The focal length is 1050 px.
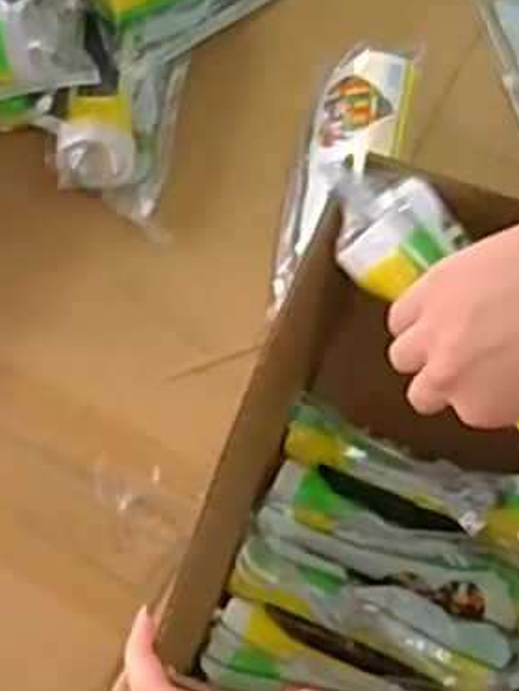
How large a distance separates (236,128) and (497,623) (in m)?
0.39

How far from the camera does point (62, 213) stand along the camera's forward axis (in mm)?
731

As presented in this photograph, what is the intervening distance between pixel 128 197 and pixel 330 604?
0.32 m

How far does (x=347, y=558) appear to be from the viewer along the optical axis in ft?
1.97

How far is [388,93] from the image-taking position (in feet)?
2.44

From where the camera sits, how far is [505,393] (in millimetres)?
419

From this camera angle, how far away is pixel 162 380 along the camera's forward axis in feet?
2.28

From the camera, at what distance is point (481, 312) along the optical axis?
0.41 metres

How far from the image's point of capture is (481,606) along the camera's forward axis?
59.3cm

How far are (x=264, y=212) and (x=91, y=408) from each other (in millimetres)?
180

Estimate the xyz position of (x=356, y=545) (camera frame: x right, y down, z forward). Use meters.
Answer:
(0.056, 0.114, 0.598)

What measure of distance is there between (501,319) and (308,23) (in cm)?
48.6

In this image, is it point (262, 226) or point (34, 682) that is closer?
point (34, 682)

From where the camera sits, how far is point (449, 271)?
0.42 meters

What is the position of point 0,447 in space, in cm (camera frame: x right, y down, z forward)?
(-16.6, 6.5, 68.9)

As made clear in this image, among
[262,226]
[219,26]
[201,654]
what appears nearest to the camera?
[201,654]

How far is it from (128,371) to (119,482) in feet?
0.24

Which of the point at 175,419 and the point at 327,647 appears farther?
the point at 175,419

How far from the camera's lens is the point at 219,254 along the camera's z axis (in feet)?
2.37

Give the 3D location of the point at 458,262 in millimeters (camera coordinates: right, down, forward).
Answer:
(79, -33, 414)

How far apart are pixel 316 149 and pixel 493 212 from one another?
0.783ft

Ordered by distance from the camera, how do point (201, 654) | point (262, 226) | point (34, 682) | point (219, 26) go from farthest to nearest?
point (219, 26) > point (262, 226) > point (34, 682) > point (201, 654)
